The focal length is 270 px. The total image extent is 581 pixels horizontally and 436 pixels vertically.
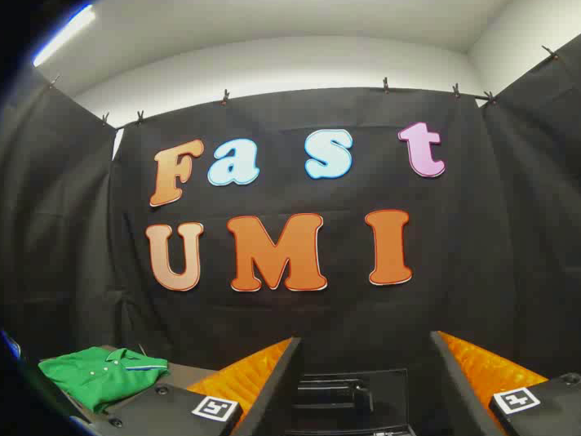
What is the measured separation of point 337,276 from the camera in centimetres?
97.9

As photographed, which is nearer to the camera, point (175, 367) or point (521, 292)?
point (175, 367)

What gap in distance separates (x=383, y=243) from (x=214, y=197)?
0.784 m

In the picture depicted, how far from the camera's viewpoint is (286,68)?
1.600 m

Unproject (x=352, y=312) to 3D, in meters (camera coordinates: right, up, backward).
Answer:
(0.220, -0.413, -0.940)

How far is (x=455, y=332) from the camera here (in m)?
0.839

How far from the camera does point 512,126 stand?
0.845 metres

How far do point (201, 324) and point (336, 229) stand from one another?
2.561 feet

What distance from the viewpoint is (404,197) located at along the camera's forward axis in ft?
3.335

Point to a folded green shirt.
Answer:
(99, 375)

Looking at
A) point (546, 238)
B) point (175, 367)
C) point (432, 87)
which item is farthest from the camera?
point (432, 87)

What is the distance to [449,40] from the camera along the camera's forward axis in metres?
1.527

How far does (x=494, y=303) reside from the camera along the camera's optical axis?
0.809 m

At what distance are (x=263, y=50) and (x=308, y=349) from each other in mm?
2241

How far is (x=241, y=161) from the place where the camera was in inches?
49.23

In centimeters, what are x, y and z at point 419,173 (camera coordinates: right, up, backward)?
(53.7, 22.7, -103.1)

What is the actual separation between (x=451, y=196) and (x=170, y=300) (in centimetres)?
139.6

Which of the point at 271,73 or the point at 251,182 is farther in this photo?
the point at 271,73
